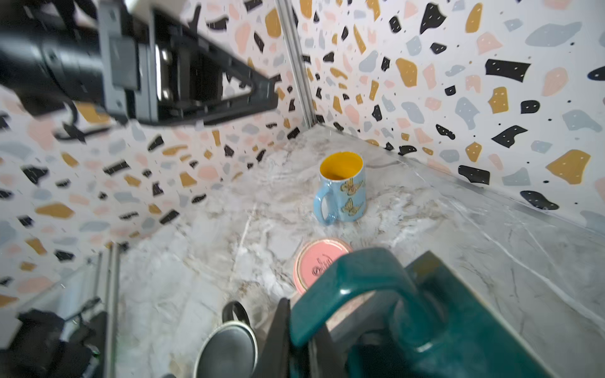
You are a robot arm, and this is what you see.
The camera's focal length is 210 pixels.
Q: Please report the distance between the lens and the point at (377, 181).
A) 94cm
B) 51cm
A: B
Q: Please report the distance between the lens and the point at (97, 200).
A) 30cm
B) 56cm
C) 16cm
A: B
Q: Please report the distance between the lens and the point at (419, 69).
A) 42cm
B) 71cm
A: A
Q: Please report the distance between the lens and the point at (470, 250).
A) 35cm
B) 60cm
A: A
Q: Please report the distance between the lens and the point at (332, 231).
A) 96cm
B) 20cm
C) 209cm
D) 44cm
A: D
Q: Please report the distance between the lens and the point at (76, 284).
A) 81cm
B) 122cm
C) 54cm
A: C
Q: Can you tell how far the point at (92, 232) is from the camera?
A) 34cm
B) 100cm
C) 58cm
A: C
